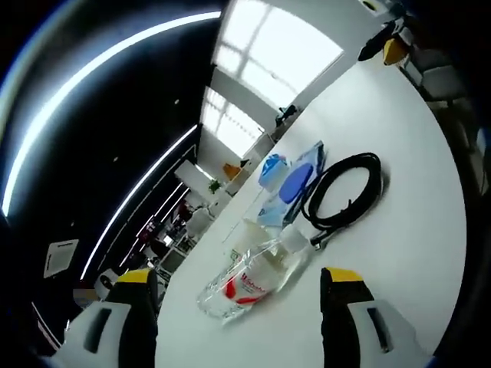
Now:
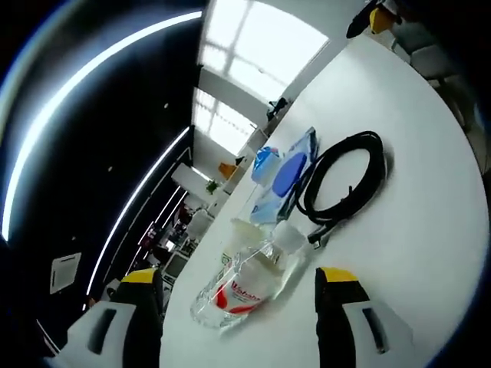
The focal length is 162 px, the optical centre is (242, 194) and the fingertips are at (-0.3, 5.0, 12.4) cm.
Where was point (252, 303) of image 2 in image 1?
[258, 295]
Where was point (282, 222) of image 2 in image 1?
[289, 225]
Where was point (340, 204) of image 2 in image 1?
[340, 214]
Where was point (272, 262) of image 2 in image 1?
[277, 260]
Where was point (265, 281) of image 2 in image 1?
[269, 276]
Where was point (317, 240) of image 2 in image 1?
[318, 243]
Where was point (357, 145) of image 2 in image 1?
[359, 164]
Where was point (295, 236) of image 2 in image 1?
[299, 238]
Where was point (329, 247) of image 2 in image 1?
[328, 249]
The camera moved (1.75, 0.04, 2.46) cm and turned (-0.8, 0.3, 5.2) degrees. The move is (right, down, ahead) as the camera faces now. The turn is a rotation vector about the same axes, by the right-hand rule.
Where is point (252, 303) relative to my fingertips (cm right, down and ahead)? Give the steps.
Match in image 1: (258, 295)
Lens distortion: too large to triangulate
Estimated depth ≈ 14.4 cm
Right of the camera ≈ 1.1 cm
Down from the camera ≈ 11.7 cm
From the fingertips = (right, down, depth) - fingertips = (1.1, 11.7, 14.4) - (-0.3, 5.0, 12.4) = (1.4, 6.7, 2.0) cm
Would closing now pinch that exact spot? no
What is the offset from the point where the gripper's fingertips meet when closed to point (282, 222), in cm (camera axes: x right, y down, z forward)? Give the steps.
Match in image 1: (289, 225)
Lens distortion: small
With the camera's turn undone = (289, 225) rotated by (0.8, -0.3, -5.2) degrees = (290, 218)
Shift in x = 290 - 282 = 8 px, too small to triangulate
Estimated depth ≈ 15.8 cm
Right of the camera ≈ 4.1 cm
Down from the camera ≈ 2.8 cm
From the fingertips = (right, down, depth) - fingertips = (4.1, 2.8, 15.8) - (-0.3, 5.0, 12.4) = (4.4, -2.2, 3.4) cm
Would closing now pinch that exact spot? no
